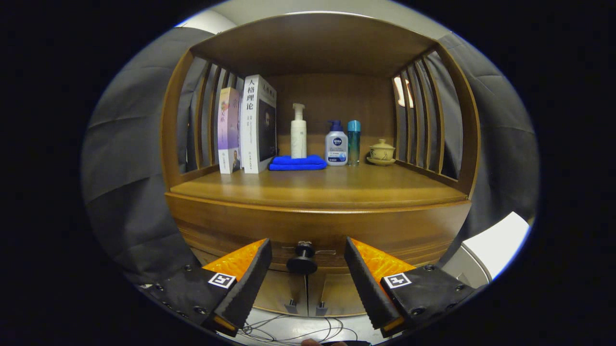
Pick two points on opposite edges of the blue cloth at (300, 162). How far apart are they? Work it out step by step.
Actual span ~ 12.7 cm
Edges: (271, 163), (325, 162)
Apparent span = sqrt((325 - 271)**2 + (163 - 162)**2) = 54 px
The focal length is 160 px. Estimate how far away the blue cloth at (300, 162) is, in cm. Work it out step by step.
Depth = focal length * actual span / apparent span = 160 * 12.7 / 54 = 37.6 cm
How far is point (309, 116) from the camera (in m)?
0.48
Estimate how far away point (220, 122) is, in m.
0.30
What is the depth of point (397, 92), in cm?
39.9
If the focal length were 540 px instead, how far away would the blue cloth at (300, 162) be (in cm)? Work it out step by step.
Depth = focal length * actual span / apparent span = 540 * 12.7 / 54 = 127.0 cm
